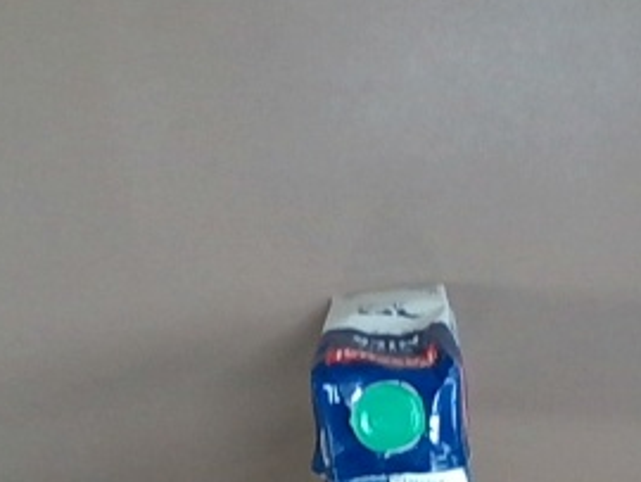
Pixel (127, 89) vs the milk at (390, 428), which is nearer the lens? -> The milk at (390, 428), I think.
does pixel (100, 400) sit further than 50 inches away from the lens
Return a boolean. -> false
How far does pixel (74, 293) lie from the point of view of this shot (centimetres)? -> Maybe 62.3 centimetres.
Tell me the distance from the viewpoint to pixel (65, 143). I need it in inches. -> 24.3 inches.
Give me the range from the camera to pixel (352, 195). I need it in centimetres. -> 60.5 centimetres from the camera.
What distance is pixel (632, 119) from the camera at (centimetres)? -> I'd say 58.8 centimetres.
